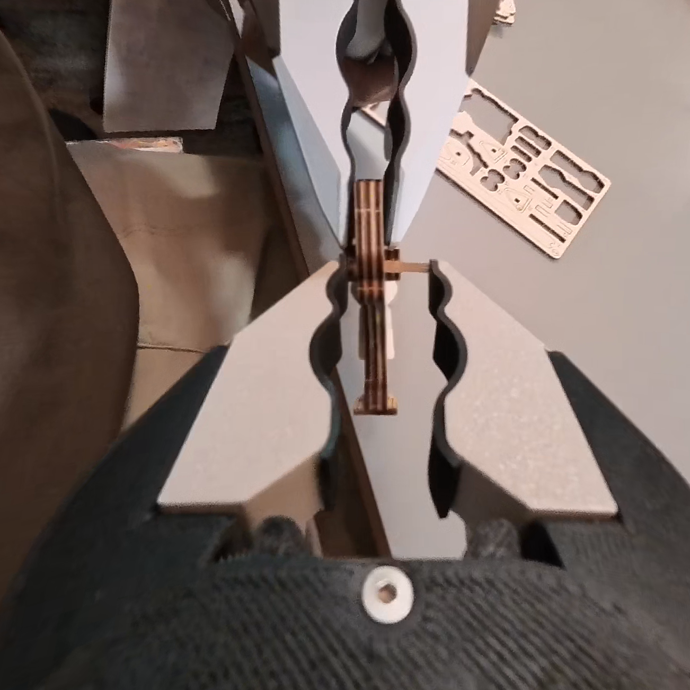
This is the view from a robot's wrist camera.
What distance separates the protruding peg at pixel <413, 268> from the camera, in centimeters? About 14.1 centimetres
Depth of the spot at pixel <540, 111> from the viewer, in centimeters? About 28.9 centimetres
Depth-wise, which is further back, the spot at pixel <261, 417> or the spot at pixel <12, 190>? The spot at pixel <12, 190>
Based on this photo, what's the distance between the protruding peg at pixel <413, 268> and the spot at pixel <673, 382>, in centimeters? About 19.4 centimetres
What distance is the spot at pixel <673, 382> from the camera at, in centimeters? About 22.9 centimetres
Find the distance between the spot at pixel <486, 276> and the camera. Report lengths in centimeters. About 23.6 centimetres
